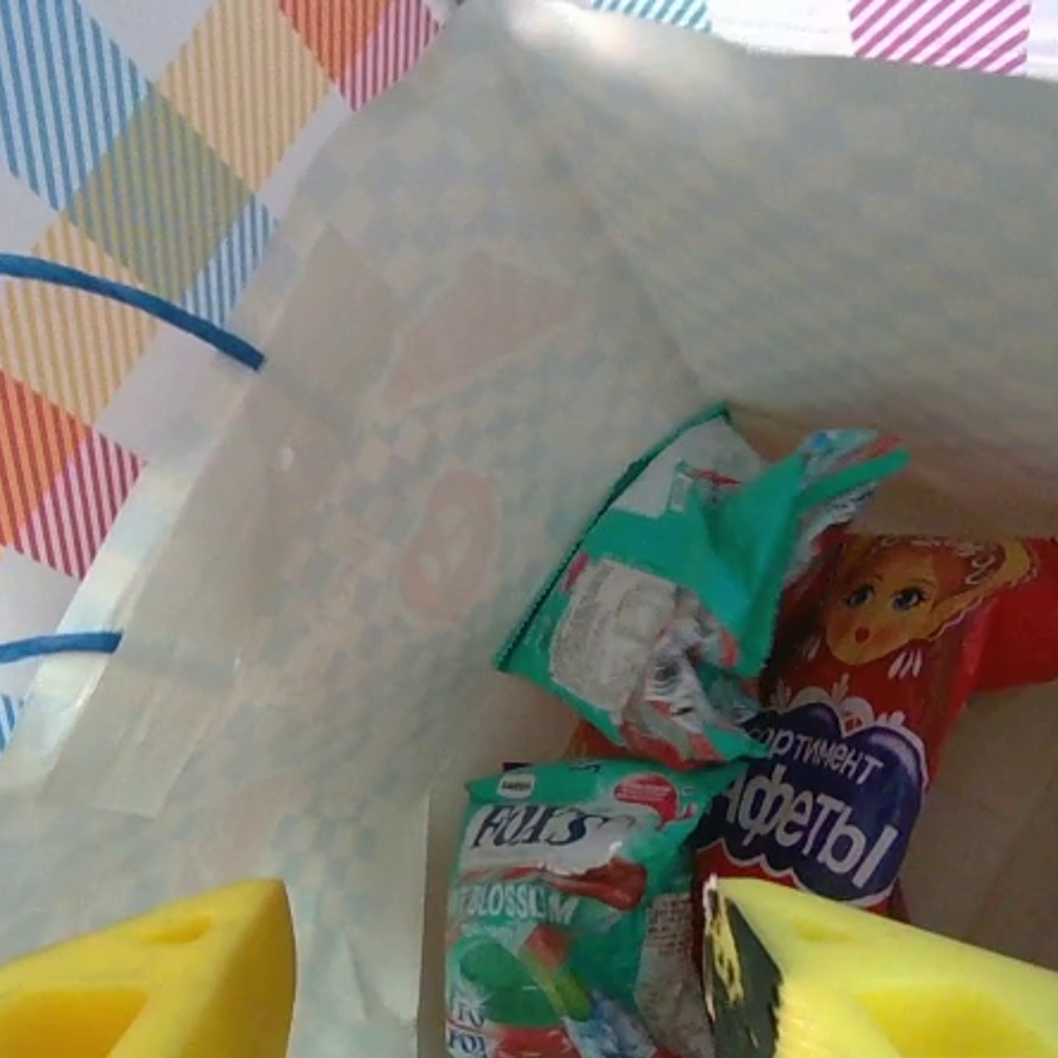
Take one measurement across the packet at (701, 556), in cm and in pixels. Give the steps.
Real size ≈ 11.2 cm
Opposite edges: (609, 736), (754, 455)
Size in the image = sqrt((754 - 609)^2 + (736 - 455)^2) = 316 px
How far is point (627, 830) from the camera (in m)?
0.279
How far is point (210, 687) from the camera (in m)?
0.259
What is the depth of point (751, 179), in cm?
20.1
